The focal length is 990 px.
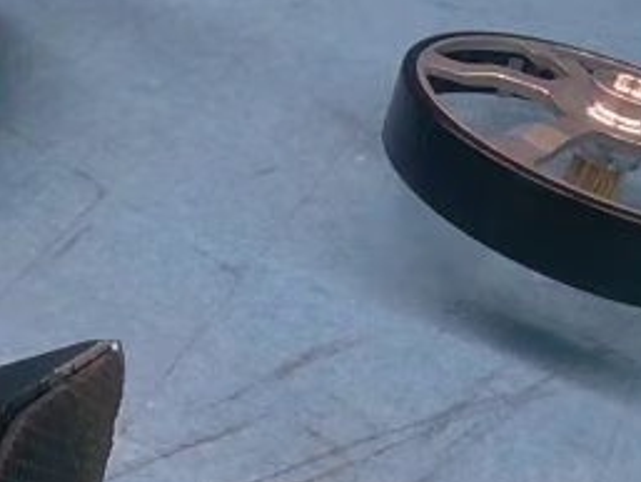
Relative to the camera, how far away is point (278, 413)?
17.3 centimetres

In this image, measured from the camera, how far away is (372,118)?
0.23 meters

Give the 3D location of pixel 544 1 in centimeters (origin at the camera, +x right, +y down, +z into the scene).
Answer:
(6.4, -6.8, 27.9)

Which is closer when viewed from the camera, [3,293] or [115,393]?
[115,393]

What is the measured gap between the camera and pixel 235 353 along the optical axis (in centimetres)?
18.2

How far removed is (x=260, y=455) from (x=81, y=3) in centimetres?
14.4

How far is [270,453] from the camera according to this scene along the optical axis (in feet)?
0.55

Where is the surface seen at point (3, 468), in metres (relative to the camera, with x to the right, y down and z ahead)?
(-0.024, 0.017, 0.074)

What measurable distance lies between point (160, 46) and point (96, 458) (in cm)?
16.9

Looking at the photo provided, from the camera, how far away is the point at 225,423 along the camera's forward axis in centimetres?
17.1

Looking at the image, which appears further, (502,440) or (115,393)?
(502,440)

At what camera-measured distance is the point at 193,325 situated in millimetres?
186

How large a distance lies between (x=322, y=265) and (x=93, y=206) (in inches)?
1.97

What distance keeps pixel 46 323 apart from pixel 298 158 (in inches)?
2.74

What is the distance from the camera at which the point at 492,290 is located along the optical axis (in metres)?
0.20

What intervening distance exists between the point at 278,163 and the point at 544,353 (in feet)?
0.24

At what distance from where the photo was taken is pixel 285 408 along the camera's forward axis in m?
0.17

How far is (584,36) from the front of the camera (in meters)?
0.27

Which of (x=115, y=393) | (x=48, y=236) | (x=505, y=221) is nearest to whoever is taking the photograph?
(x=115, y=393)

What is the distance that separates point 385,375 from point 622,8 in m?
0.15

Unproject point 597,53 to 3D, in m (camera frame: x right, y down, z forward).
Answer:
(0.068, -0.046, 0.239)

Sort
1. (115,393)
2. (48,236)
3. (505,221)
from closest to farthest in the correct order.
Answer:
1. (115,393)
2. (505,221)
3. (48,236)
